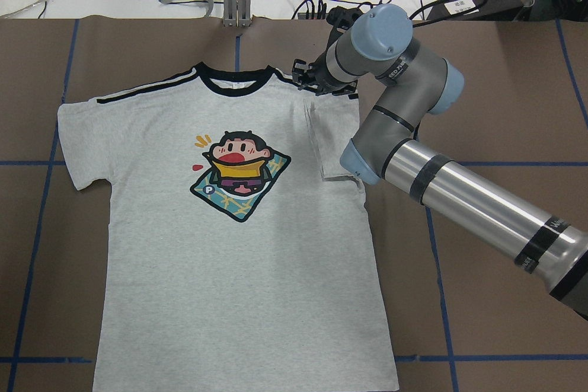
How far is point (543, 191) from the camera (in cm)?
88.6
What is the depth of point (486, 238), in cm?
55.7
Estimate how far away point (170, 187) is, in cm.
87.1
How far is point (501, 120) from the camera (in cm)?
94.2
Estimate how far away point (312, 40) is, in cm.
102.5
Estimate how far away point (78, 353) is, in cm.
75.9
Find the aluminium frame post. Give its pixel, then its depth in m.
(236, 13), 0.991 m
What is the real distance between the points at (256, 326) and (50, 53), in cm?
80.1
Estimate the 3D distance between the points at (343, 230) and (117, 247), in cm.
45.7
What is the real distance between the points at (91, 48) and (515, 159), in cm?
100.4
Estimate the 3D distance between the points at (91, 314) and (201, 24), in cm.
72.6
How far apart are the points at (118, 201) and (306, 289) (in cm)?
42.2
